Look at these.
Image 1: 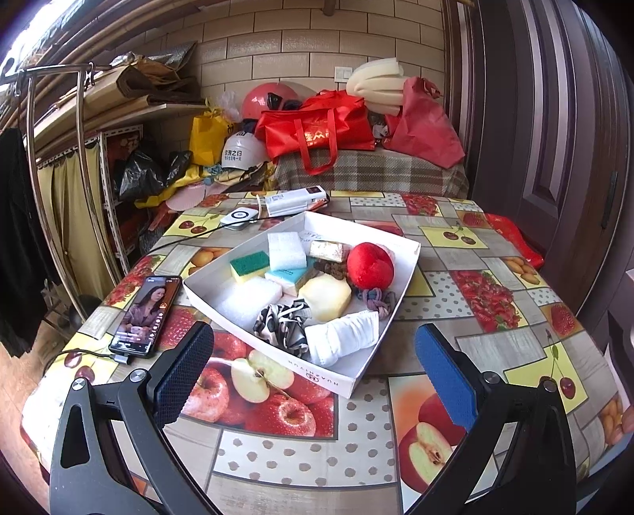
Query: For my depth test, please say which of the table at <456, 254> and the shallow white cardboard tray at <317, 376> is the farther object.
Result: The table is the farther one.
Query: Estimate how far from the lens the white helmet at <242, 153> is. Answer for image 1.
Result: That's 0.867 m.
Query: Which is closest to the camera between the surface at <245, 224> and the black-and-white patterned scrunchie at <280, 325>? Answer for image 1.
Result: The black-and-white patterned scrunchie at <280, 325>, by the look of it.
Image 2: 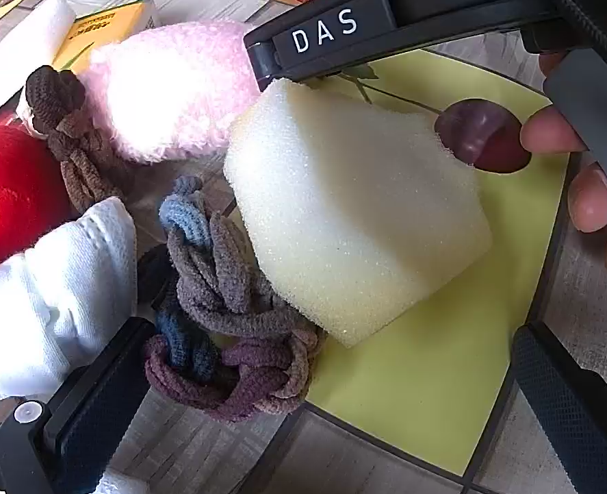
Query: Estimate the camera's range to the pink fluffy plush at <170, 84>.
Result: About 0.117 m from the camera.
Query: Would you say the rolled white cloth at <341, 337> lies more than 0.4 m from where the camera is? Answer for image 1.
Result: No
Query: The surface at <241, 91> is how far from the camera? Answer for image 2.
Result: Estimated at 0.116 m.
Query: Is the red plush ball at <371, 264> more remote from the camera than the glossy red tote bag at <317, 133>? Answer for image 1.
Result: No
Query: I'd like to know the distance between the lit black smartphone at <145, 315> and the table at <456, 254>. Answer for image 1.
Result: Estimated: 0.560 m.
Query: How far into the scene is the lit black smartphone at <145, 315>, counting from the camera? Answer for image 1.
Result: About 0.272 m.
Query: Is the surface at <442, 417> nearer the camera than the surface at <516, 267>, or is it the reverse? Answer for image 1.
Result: Should be the surface at <442, 417>.
